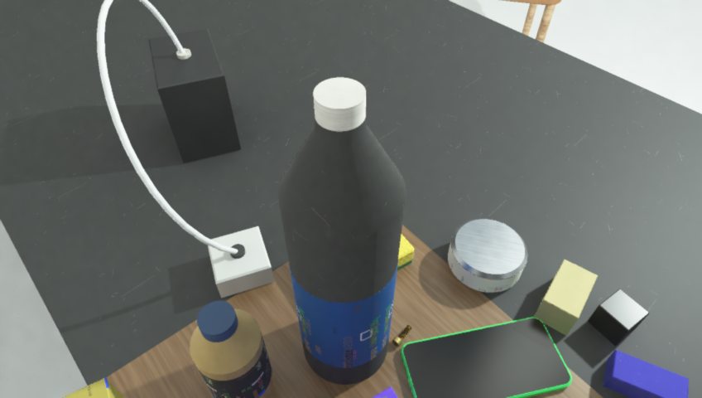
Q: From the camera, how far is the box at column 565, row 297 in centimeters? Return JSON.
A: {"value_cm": 49.9}
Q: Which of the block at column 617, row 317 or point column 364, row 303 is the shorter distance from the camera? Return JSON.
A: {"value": "point column 364, row 303"}
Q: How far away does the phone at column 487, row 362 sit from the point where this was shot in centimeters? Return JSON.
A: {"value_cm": 48.2}
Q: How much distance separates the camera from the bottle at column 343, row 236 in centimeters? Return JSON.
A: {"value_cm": 30.4}
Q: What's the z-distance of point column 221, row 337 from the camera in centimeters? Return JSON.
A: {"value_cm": 38.0}
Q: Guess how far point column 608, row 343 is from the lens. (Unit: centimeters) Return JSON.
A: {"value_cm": 50.5}
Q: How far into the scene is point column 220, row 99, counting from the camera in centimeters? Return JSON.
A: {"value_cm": 63.6}
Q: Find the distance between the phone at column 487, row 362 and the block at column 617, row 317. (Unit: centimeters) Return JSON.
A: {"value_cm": 14.0}
